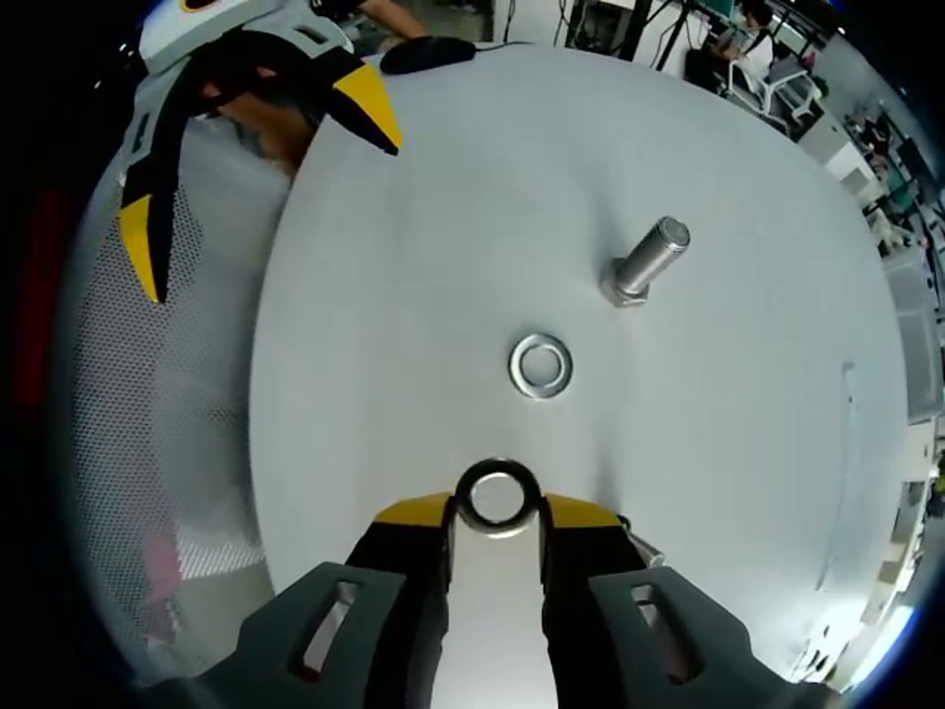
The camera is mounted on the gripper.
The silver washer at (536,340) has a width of 35 mm.
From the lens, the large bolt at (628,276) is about 159 mm away.
